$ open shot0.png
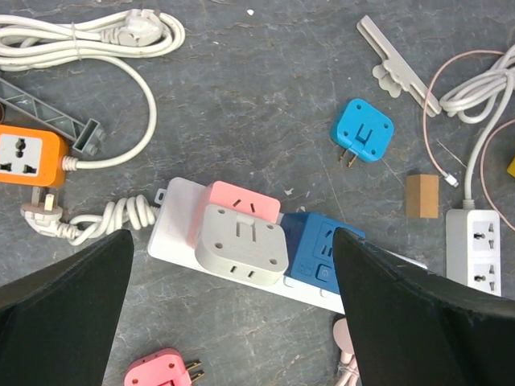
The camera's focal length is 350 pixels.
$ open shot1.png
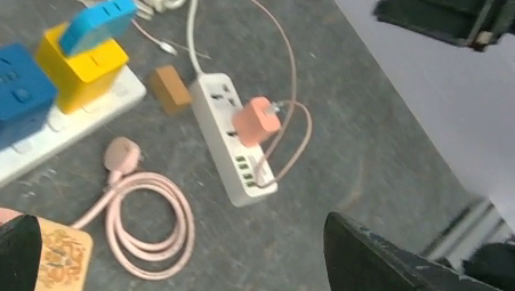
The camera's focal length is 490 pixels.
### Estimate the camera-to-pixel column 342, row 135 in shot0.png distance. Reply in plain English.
15.4 inches or so.

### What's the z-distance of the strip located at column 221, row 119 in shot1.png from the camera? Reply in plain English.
About 22.6 inches.

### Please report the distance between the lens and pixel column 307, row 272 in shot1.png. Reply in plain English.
Depth: 23.0 inches.

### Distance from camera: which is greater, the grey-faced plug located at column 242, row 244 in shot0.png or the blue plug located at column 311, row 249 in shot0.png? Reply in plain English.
Probably the blue plug.

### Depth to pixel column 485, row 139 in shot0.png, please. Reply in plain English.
17.4 inches.

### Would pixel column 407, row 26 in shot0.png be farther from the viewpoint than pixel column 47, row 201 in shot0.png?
yes

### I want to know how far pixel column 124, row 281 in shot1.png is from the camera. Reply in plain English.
About 17.6 inches.

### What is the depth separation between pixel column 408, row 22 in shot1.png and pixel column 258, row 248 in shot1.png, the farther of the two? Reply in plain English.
5.1 inches farther.

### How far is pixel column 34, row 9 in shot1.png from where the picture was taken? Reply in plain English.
20.6 inches.

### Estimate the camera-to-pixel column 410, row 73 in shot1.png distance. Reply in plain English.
Close to 35.1 inches.

